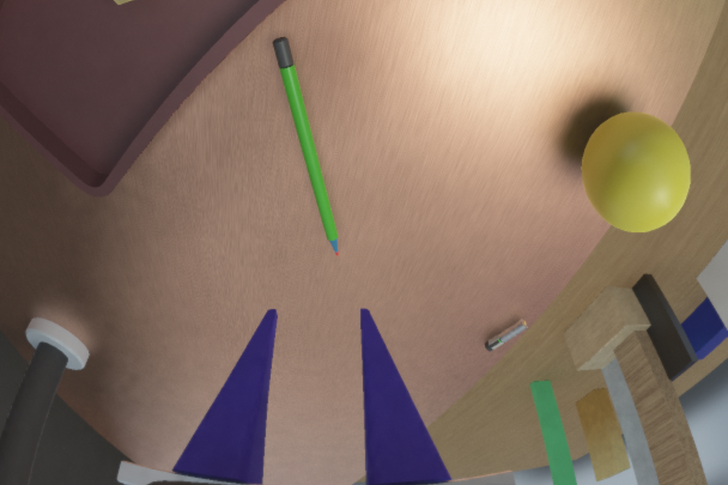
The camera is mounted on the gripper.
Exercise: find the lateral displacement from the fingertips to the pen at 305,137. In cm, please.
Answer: 1.1 cm left
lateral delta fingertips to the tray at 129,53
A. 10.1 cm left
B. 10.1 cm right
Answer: A
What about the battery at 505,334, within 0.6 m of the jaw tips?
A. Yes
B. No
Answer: A
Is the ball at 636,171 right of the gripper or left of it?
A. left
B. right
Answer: B
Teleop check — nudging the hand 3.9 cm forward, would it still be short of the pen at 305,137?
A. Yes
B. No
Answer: A
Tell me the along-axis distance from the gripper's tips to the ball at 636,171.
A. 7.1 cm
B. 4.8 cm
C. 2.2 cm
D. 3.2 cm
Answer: B
